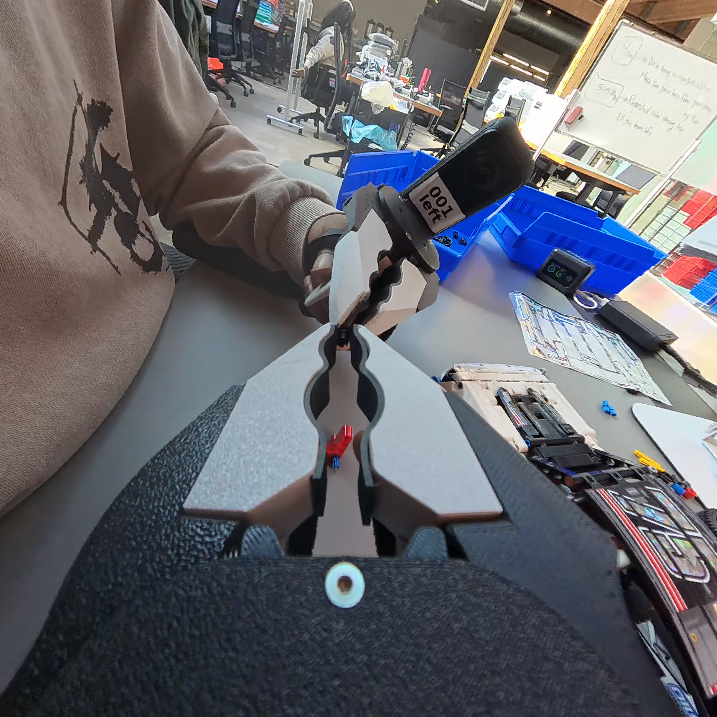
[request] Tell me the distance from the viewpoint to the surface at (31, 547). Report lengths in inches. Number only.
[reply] 5.7
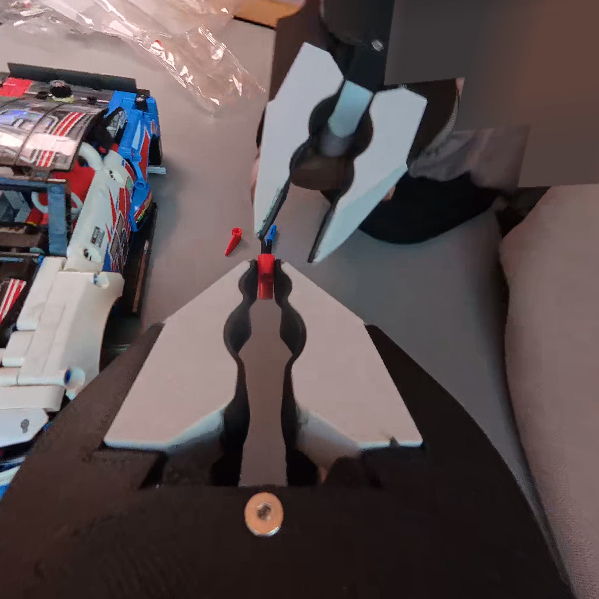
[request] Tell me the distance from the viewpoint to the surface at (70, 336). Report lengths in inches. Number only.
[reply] 4.8
